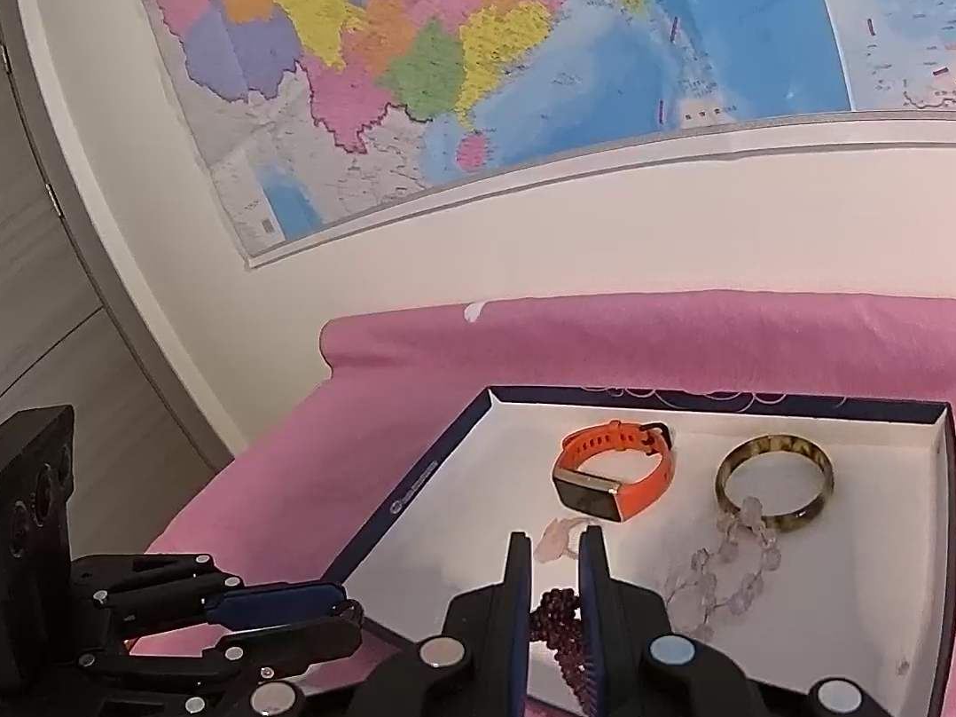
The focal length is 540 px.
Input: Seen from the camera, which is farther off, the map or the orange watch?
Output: The map.
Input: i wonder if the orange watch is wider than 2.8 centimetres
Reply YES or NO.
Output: YES.
